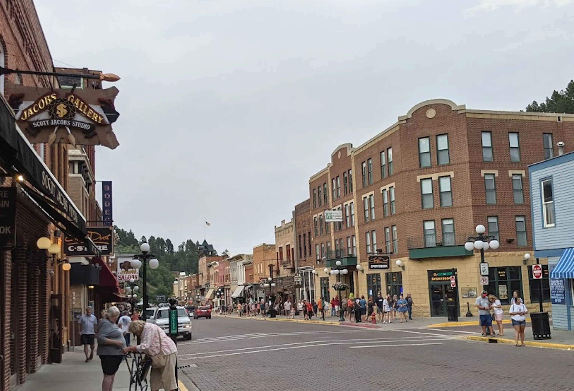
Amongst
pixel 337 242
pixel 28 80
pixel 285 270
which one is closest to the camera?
pixel 28 80

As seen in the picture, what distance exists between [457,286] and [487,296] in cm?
1594

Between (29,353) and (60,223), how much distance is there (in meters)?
3.91

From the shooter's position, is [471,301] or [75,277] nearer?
[75,277]

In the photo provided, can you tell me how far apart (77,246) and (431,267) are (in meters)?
26.8

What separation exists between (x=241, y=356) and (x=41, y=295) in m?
6.45

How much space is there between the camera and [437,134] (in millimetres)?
43560

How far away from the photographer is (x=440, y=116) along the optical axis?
43487 millimetres

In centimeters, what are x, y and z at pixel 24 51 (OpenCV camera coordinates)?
(-620, -341, 1641)

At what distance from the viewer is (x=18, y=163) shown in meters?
7.77

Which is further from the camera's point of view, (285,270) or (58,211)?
(285,270)

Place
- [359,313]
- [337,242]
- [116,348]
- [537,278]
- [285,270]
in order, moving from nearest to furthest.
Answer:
[116,348] → [537,278] → [359,313] → [337,242] → [285,270]

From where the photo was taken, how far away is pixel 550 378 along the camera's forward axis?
1329 cm

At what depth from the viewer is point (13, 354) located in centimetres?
1476

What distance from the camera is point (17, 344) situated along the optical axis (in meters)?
15.0

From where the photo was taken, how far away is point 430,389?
41.3 feet

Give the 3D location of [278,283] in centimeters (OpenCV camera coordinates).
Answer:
(-91, 946, 7393)

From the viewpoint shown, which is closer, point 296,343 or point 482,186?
point 296,343

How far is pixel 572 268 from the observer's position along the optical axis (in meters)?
23.2

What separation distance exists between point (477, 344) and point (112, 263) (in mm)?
50067

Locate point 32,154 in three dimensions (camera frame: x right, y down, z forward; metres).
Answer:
(-2.98, -0.48, 8.13)

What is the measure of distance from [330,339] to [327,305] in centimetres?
3273

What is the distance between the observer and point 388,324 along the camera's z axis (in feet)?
121
